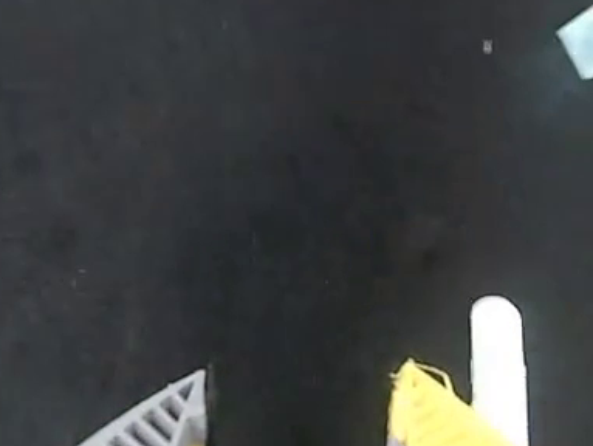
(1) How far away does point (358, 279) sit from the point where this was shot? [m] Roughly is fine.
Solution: approx. 0.18 metres
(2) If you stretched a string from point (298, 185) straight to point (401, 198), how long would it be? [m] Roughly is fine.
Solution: approx. 0.03 metres
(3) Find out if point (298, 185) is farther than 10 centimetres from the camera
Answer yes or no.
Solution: yes
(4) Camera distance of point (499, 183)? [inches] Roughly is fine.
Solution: approx. 8 inches
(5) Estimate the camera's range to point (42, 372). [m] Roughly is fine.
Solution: approx. 0.16 metres
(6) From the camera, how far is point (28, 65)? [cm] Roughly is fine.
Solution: approx. 16 centimetres
